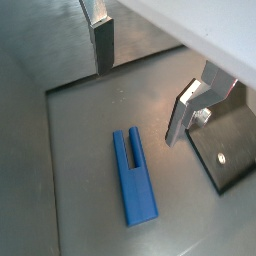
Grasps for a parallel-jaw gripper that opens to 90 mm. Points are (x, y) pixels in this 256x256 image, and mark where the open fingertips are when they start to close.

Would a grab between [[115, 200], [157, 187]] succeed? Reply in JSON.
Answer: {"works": true}

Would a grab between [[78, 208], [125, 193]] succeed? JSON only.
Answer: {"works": false, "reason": "finger_hits_object"}

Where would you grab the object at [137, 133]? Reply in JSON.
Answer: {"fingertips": [[111, 179], [153, 167]]}

